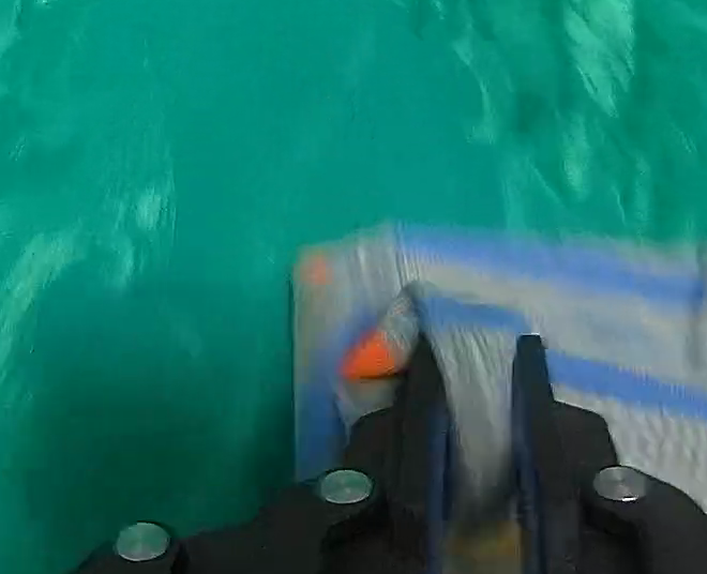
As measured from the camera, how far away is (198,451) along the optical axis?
0.393 ft

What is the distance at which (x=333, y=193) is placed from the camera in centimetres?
14.2

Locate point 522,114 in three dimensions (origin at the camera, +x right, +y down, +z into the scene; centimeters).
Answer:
(4.3, -4.4, 16.1)

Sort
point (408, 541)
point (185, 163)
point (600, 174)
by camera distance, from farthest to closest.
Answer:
point (600, 174), point (185, 163), point (408, 541)

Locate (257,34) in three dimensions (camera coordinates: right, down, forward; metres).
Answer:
(-0.024, -0.059, 0.150)

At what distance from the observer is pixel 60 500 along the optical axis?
11.1 cm

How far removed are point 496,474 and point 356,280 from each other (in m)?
0.05

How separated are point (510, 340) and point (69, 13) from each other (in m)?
0.13

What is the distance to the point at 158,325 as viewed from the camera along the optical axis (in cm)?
12.5

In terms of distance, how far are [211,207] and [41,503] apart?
0.227 feet

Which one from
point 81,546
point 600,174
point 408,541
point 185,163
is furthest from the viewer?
point 600,174

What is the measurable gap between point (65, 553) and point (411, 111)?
12.2cm

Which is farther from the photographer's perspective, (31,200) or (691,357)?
(691,357)

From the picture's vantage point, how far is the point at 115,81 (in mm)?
138

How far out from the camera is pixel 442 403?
0.10 m

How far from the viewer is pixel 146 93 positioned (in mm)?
139

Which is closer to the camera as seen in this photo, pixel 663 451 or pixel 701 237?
pixel 663 451

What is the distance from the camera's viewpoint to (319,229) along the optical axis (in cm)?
13.9

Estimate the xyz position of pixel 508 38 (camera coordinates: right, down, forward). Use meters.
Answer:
(0.041, -0.067, 0.167)

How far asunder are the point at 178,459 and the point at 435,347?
0.05 meters

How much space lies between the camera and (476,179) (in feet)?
0.49

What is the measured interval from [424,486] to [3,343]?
84 mm
